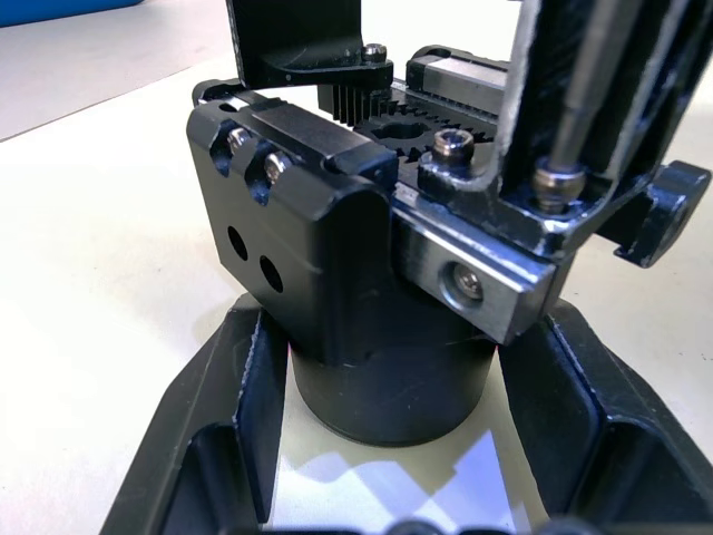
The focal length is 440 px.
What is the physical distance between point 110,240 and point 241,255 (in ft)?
0.311

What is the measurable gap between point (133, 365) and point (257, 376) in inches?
2.15

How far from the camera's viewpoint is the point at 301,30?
7.7 centimetres

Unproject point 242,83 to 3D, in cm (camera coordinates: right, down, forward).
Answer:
(-2.0, -3.1, 7.6)

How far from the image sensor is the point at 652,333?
11.2cm

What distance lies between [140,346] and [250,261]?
0.195 ft

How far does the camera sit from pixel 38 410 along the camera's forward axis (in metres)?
0.094

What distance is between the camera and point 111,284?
125 mm

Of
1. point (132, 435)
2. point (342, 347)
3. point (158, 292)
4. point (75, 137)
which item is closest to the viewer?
point (342, 347)

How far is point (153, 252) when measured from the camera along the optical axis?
136mm

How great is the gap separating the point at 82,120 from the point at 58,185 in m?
0.067

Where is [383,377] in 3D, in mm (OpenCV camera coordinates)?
(5, 19, 72)

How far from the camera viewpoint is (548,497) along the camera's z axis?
0.067 m

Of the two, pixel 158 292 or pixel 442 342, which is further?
pixel 158 292

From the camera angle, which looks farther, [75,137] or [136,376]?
[75,137]

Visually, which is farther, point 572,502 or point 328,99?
point 328,99

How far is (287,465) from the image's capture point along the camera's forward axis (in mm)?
87

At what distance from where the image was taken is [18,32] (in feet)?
1.159

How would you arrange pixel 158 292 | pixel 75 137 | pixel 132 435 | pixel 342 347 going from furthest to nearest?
pixel 75 137 → pixel 158 292 → pixel 132 435 → pixel 342 347

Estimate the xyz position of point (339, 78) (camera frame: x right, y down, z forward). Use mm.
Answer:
(-3, -34, 82)

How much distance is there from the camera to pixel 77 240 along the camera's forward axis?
0.462 ft

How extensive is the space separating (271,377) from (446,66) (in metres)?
0.063

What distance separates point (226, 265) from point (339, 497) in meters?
0.048
